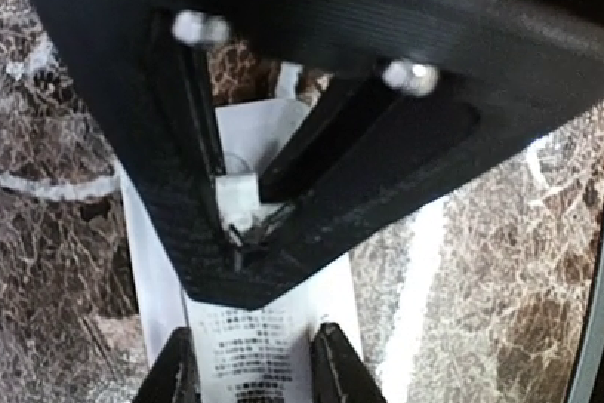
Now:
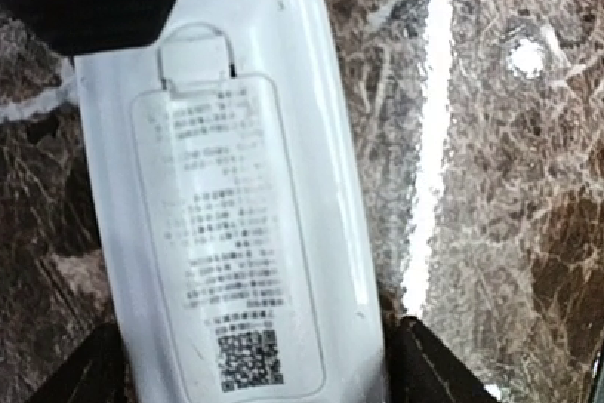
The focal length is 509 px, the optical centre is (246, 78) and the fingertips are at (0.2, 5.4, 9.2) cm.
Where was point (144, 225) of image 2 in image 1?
[180, 307]
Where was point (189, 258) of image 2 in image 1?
[218, 341]
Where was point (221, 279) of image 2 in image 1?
[243, 357]
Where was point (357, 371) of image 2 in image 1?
out of view
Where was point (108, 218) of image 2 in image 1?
[151, 296]
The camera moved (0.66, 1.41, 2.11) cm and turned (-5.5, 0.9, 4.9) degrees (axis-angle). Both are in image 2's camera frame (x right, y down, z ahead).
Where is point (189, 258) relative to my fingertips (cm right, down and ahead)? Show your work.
Match in image 1: (218, 341)
Lens distortion: large, but it mostly cancels out here
With the camera's turn undone = (218, 341) rotated by (5.5, -0.9, -4.9) degrees = (231, 284)
Shift in x = 231 - 189 = 42 px
Pixels from centre = 231 - 246 = -15 px
Depth = (focal length × move right - pixels from centre × move ahead) / shift = (509 × 0.66 - (-15) × 2.11) / 42 = (335.94 - (-31.65)) / 42 = 367.59 / 42 = 8.8 cm
Right of the camera ≈ -1.0 cm
Down from the camera ≈ 3.3 cm
From the fingertips = (right, down, depth) - fingertips = (-1.0, 3.3, 8.8) - (0.2, 5.4, 9.2) = (-1.2, -2.1, -0.4) cm
Is that point where the fingertips would close? no
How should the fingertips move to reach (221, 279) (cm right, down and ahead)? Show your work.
Match in image 1: (243, 357)
Lens distortion: too large to triangulate
Depth by eye ≈ 7.9 cm
Right of the camera ≈ -0.4 cm
Down from the camera ≈ 3.3 cm
From the fingertips = (right, down, depth) - fingertips = (-0.4, 3.3, 7.9) - (0.2, 5.4, 9.2) = (-0.6, -2.1, -1.3) cm
Is that point where the fingertips would close? no
